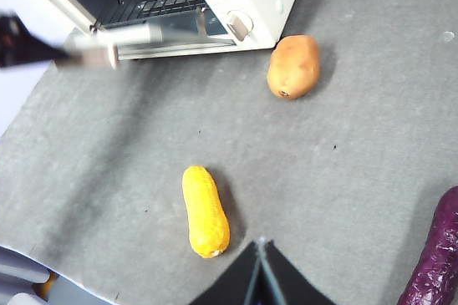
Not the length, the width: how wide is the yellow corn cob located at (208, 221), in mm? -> 42 millimeters.
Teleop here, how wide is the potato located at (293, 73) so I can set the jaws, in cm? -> 6.2 centimeters.
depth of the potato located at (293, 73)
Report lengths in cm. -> 45.3 centimeters.
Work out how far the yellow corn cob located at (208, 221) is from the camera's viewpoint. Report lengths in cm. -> 42.2 centimeters.
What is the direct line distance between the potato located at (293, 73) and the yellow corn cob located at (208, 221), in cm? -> 20.3 centimeters.
